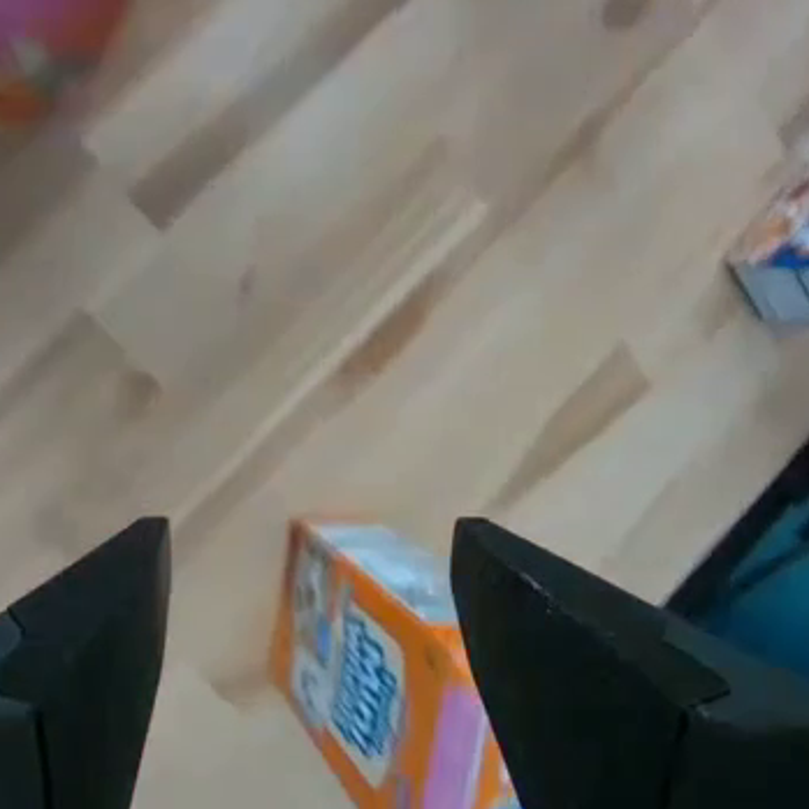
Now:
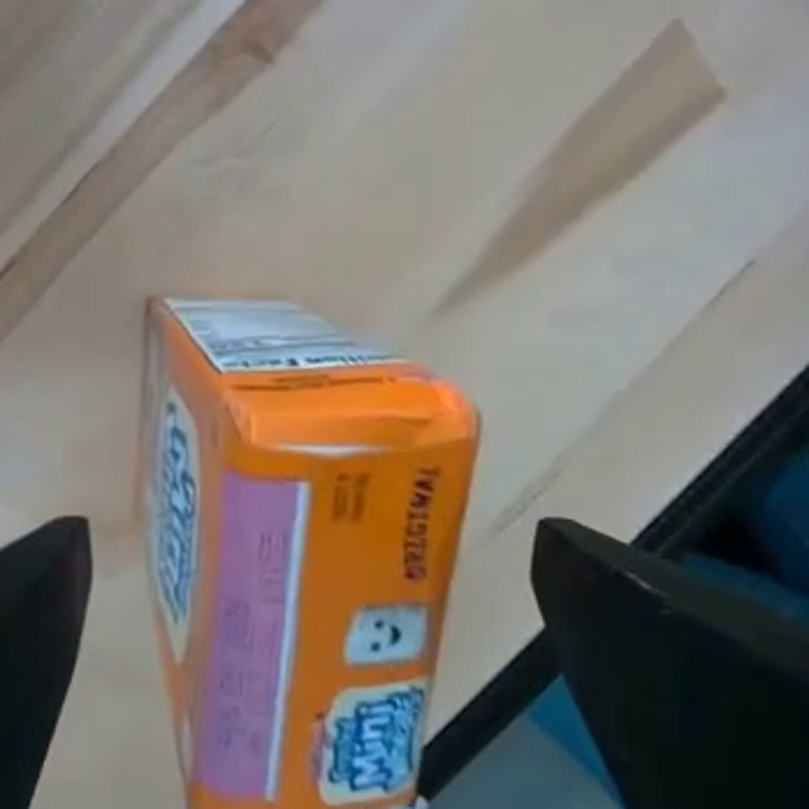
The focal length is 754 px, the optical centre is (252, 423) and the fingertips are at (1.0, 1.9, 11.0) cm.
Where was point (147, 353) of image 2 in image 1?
[294, 562]
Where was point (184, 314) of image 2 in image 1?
[346, 551]
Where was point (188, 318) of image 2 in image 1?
[355, 557]
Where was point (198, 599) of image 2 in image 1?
[401, 749]
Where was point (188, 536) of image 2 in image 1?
[385, 708]
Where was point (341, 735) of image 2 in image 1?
out of view
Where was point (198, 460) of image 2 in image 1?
[402, 667]
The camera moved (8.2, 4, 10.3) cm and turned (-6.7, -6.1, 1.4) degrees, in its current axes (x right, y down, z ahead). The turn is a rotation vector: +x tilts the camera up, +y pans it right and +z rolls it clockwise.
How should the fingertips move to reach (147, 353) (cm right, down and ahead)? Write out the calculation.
Match in image 1: (294, 562)
Lens distortion: small
With the camera's turn undone = (294, 562) rotated by (6.7, 6.1, -1.4) degrees = (377, 471)
Parallax in x = 377 - 147 = 230 px
Pixels from centre = 377 - 252 = 125 px
Depth = (focal length * move right - pixels from centre * move ahead) / parallax = (754 * 8.2 - 125 * 10.3) / 230 = (6182.8 - 1287.5) / 230 = 4895.3 / 230 = 21.3 cm
Right of the camera = (x - centre x) * depth / focal length = (147 - 252) * 21.3 / 754 = -3.0 cm
Down from the camera = (y - centre y) * depth / focal length = (353 - 423) * 21.3 / 754 = -2.0 cm
Offset = (right, down, depth) - fingertips = (-3.0, -2.0, 21.3) - (1.0, 1.9, 11.0) = (-4.0, -3.9, 10.3) cm
Would the fingertips close on that exact spot? no
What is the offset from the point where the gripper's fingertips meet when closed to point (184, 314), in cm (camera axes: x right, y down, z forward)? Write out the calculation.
Match in image 1: (346, 551)
Lens distortion: small
With the camera's turn undone = (346, 551) rotated by (6.7, 6.1, -1.4) degrees = (429, 460)
Parallax in x = 429 - 184 = 245 px
Pixels from centre = 429 - 252 = 177 px
Depth = (focal length * move right - pixels from centre * move ahead) / parallax = (754 * 8.2 - 177 * 10.3) / 245 = (6182.8 - 1823.1) / 245 = 4359.7 / 245 = 17.8 cm
Right of the camera = (x - centre x) * depth / focal length = (184 - 252) * 17.8 / 754 = -1.6 cm
Down from the camera = (y - centre y) * depth / focal length = (314 - 423) * 17.8 / 754 = -2.6 cm
Offset = (right, down, depth) - fingertips = (-1.6, -2.6, 17.8) - (1.0, 1.9, 11.0) = (-2.6, -4.5, 6.8) cm
Would the fingertips close on that exact spot? no
